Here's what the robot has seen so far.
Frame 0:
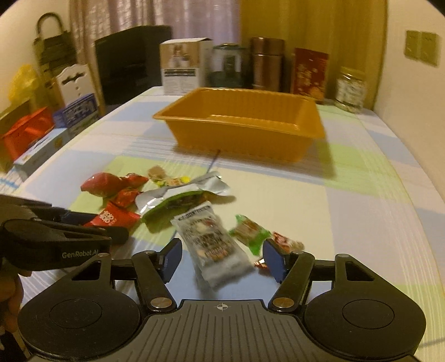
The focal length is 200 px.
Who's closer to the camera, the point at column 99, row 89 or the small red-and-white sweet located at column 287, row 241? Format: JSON {"answer": "small red-and-white sweet located at column 287, row 241"}
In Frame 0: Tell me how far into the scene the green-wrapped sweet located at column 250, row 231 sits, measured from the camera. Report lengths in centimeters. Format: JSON {"answer_cm": 20.1}
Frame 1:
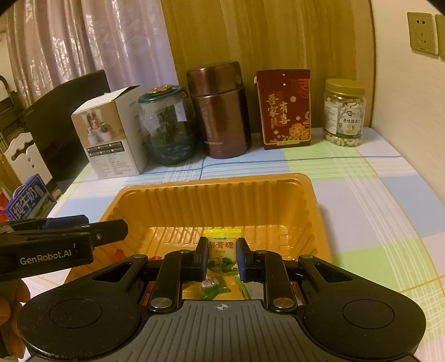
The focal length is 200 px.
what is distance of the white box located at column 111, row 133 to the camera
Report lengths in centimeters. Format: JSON {"answer_cm": 37.9}
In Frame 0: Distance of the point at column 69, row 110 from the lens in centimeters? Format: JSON {"answer_cm": 68.2}
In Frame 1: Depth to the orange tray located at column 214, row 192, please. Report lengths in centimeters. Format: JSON {"answer_cm": 26.7}
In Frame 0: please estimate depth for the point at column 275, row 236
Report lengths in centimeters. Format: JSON {"answer_cm": 21.0}
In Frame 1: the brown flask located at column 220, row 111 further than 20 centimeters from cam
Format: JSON {"answer": true}
